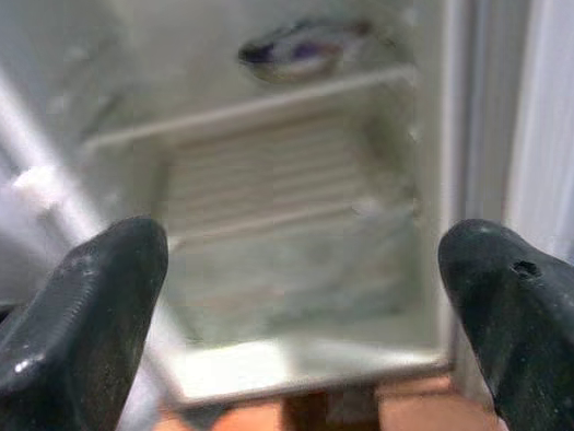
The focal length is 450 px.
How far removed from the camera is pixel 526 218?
35.9 cm

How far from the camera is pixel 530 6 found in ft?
0.961

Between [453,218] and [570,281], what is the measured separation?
428mm

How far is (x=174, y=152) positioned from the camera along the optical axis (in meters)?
0.724

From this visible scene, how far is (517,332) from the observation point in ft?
0.243

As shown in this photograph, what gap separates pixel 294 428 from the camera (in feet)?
2.343

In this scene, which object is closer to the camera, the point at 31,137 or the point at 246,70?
the point at 31,137

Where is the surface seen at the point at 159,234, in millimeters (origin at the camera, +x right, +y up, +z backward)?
(-28, -4, -98)

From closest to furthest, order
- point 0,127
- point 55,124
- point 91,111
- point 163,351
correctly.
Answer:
point 0,127, point 55,124, point 91,111, point 163,351

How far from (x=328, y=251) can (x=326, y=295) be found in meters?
0.093

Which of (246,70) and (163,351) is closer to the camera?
(246,70)

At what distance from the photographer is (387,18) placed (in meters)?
0.521

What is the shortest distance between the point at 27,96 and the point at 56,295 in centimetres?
41.2

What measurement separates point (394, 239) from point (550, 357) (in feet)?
1.743

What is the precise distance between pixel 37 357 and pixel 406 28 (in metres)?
0.496

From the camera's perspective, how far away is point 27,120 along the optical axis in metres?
0.395

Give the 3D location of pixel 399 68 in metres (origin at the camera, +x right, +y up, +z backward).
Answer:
(0.116, 0.152, -0.465)

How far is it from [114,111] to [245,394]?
0.422 metres

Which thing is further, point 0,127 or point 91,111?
point 91,111

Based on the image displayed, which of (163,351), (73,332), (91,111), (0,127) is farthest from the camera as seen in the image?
(163,351)

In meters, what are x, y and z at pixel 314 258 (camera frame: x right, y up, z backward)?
(0.036, -0.058, -0.597)

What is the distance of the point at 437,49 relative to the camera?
41.4cm

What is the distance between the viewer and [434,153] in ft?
1.562
